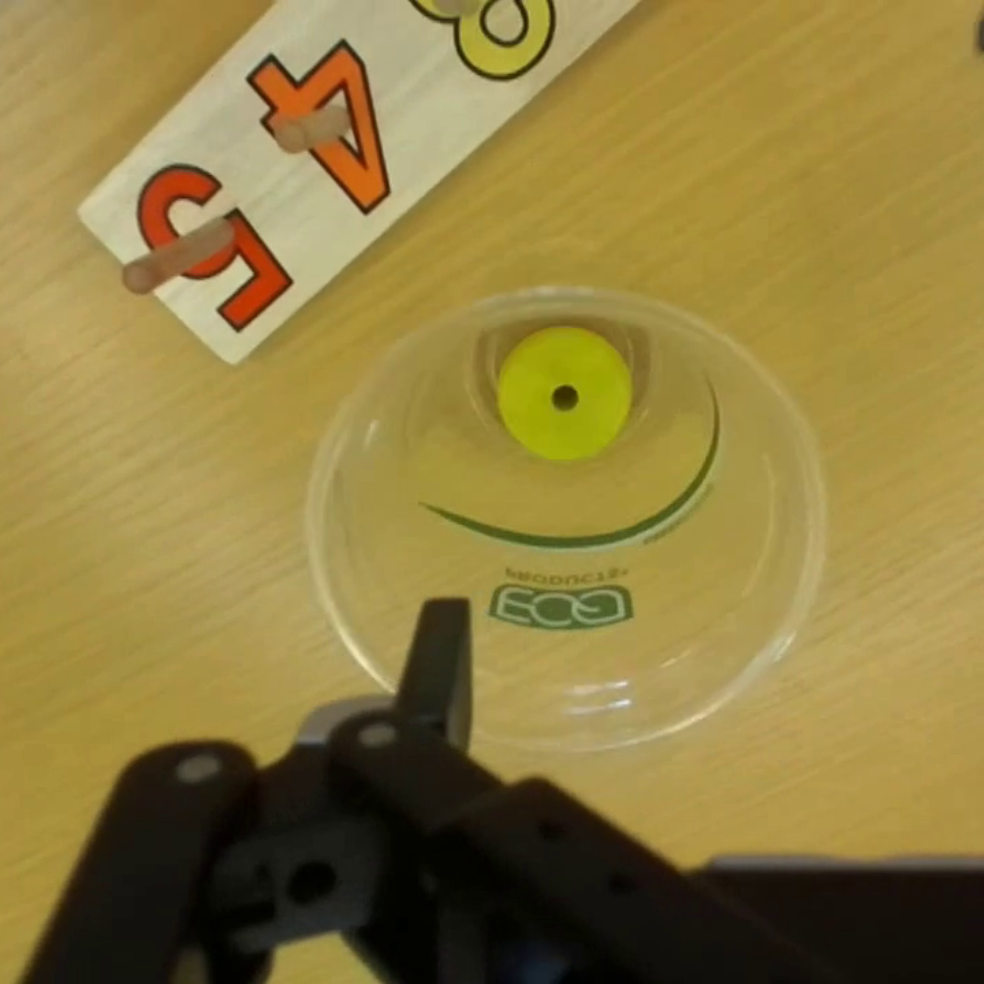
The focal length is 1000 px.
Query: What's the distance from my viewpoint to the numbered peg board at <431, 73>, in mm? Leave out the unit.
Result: 235
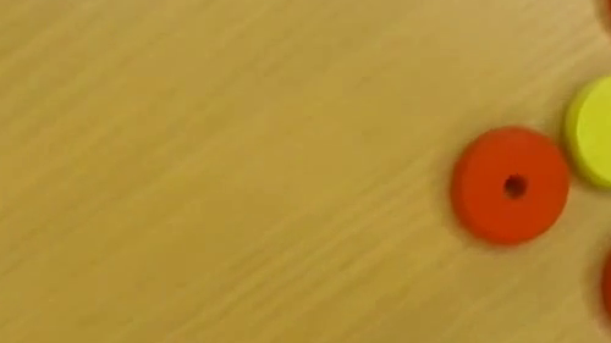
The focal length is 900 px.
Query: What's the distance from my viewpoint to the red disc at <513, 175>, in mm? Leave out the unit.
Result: 281
